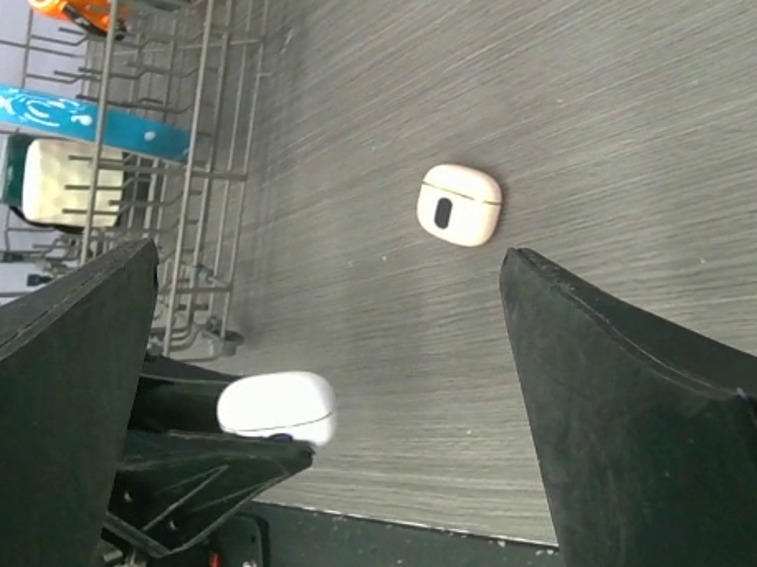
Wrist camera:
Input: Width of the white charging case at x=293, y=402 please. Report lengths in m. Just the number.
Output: 0.028
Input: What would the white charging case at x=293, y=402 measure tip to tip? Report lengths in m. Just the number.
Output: 0.053
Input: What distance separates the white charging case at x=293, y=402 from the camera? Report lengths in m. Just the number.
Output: 0.285
